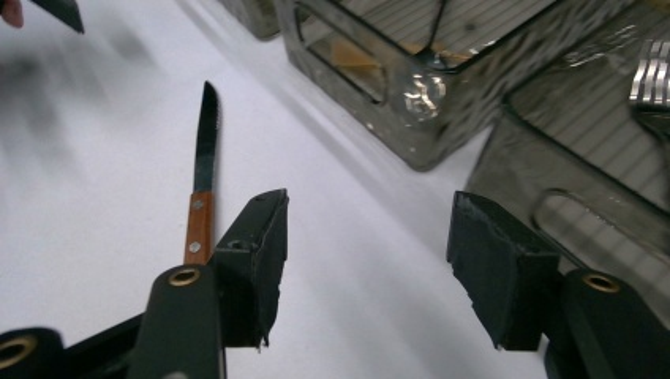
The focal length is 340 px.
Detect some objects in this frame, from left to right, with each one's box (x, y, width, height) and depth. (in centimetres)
knife with wooden handle: [183, 82, 38, 183]; 18.9 cm
gray plastic basket: [275, 0, 357, 171]; 14.8 cm
gray plastic basket: [466, 2, 204, 325]; 11.5 cm

